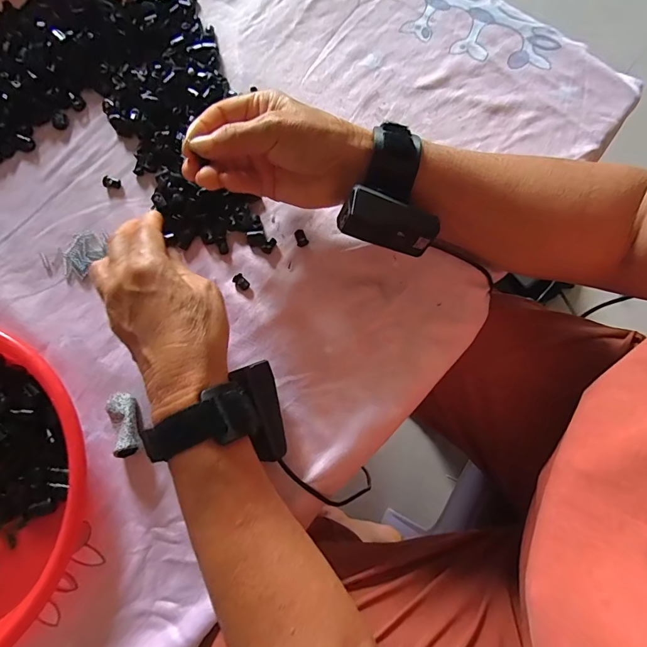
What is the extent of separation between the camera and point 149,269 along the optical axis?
0.838 ft

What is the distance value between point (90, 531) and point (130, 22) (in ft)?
1.446

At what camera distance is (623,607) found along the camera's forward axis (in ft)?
0.647

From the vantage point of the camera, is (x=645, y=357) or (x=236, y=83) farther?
(x=236, y=83)

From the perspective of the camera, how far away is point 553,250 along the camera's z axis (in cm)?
30.1

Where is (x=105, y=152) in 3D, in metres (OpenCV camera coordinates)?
(-0.198, -0.154, 0.363)

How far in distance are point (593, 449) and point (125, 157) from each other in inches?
17.11

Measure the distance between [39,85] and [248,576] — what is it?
0.440m

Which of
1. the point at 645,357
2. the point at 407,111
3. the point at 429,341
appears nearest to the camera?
the point at 645,357

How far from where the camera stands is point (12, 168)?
1.191ft

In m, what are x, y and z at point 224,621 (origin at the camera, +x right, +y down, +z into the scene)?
(-0.055, 0.166, 0.223)

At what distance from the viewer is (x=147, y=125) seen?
355 mm

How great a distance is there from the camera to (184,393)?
239 millimetres

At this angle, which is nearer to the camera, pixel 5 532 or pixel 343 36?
pixel 5 532

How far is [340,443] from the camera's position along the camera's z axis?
312mm

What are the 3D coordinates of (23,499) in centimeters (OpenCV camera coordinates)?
(-22.5, 13.2, 30.0)

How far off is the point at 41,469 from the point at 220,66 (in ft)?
1.245

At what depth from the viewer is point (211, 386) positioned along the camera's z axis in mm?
246

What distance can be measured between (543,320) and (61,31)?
1.679ft

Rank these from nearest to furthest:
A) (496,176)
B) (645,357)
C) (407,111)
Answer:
(645,357), (496,176), (407,111)

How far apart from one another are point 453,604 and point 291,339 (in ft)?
0.819

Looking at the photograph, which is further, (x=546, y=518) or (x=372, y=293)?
(x=372, y=293)

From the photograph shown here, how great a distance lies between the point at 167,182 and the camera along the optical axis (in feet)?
1.125
